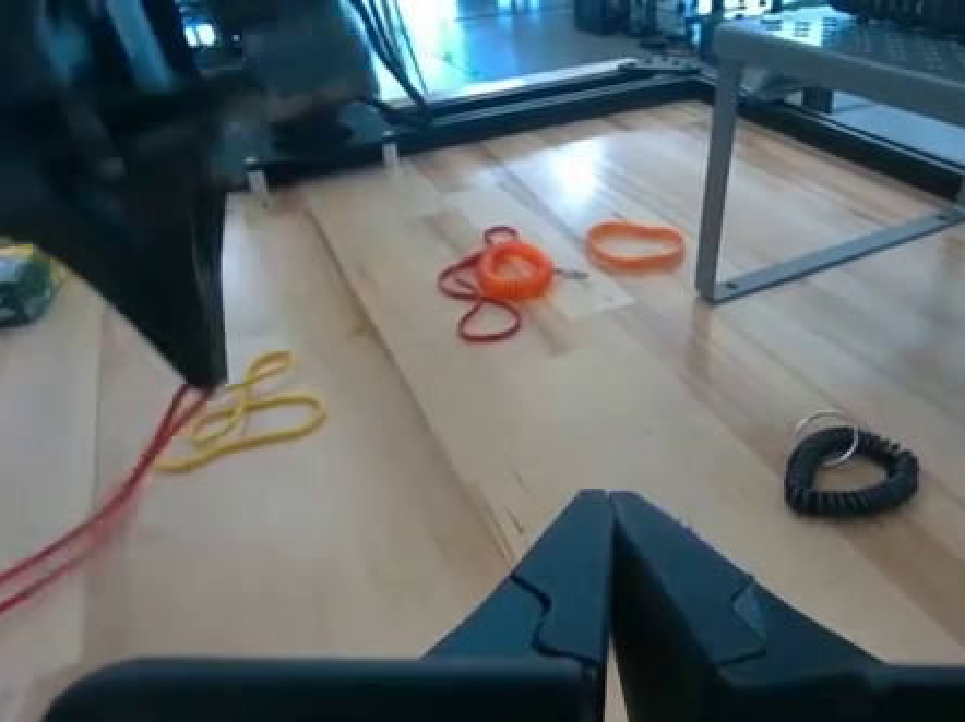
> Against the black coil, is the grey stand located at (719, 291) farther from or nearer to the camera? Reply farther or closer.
farther
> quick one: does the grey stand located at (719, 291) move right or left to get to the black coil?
right
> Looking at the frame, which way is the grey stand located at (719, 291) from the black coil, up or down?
up
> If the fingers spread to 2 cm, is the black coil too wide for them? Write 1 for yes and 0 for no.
1
